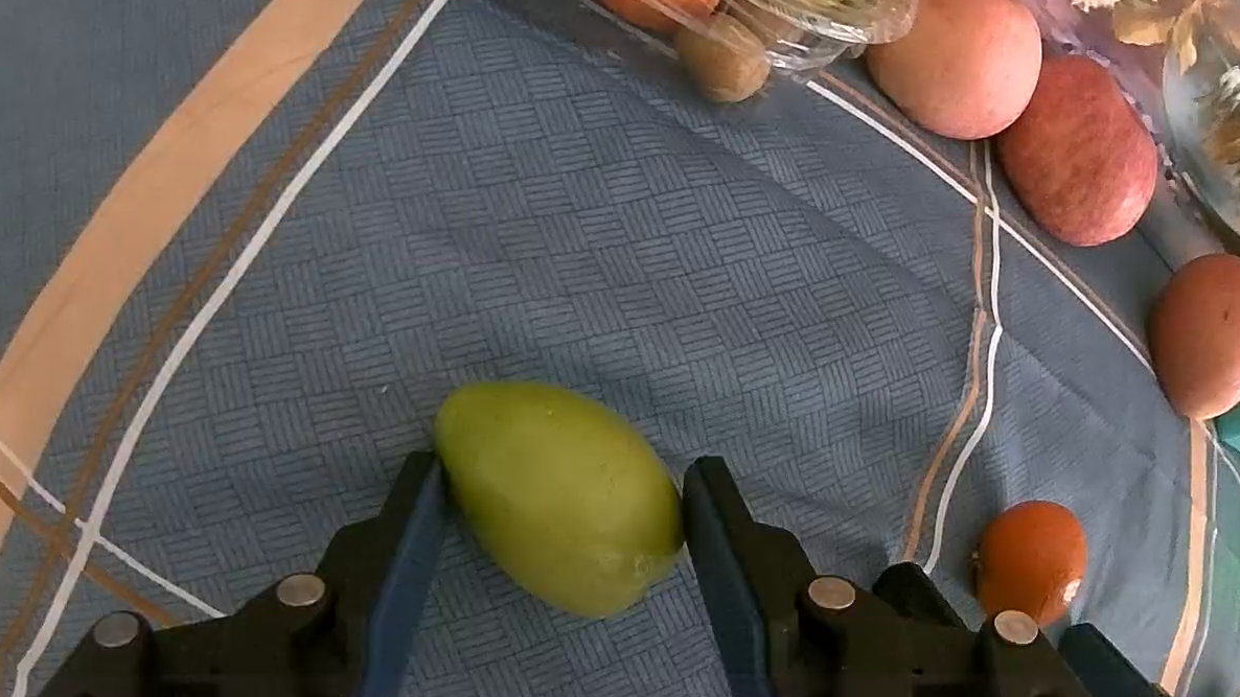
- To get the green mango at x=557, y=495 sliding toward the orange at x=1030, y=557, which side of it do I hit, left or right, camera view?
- Left
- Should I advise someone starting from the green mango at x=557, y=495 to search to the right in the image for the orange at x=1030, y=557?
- Yes
